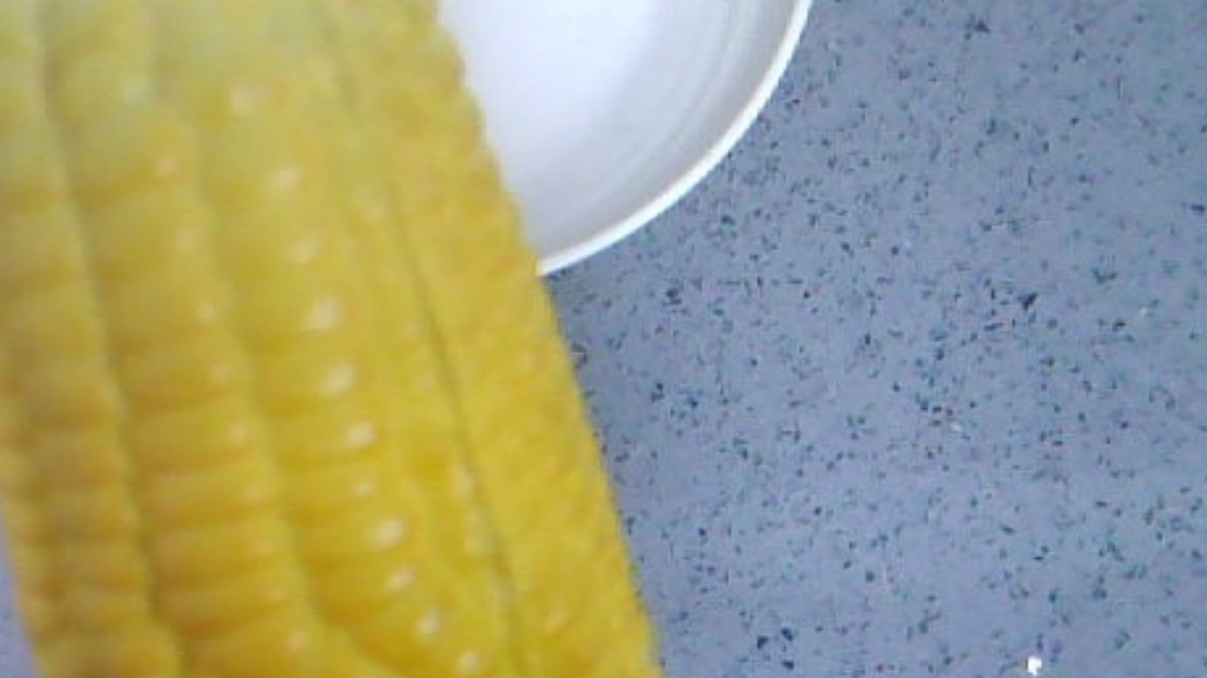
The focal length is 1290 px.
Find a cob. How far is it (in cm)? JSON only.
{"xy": [335, 624], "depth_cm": 8.3}
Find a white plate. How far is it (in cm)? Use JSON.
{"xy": [621, 56], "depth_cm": 30.7}
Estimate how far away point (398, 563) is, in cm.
8.4
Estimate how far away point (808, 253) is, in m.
0.301
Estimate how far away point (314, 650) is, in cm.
8.3
